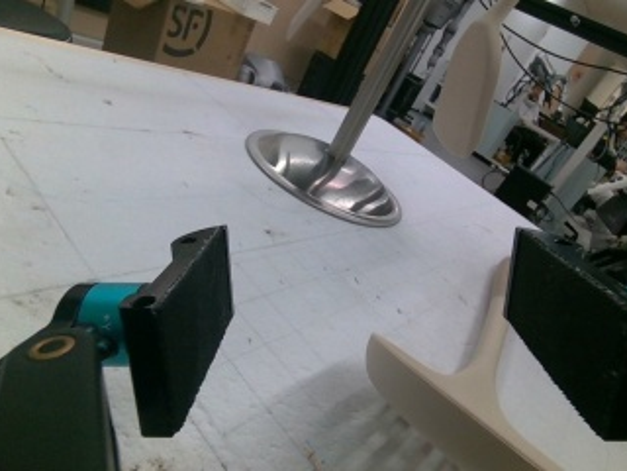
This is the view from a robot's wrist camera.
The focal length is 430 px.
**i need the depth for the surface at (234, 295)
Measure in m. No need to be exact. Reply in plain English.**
The surface at (234, 295) sits 0.20 meters from the camera.

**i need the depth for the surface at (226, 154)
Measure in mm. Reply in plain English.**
Along the camera's viewing axis, the surface at (226, 154) is 320 millimeters out.

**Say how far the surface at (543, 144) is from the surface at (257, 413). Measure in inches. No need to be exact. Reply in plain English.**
The segment joining the surface at (543, 144) and the surface at (257, 413) has a length of 155 inches.

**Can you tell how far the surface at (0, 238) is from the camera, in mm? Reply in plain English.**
The depth of the surface at (0, 238) is 165 millimeters.

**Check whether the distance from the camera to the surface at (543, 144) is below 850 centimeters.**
Yes.

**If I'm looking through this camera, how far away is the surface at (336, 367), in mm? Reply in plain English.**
From the viewpoint of this photo, the surface at (336, 367) is 189 millimeters away.

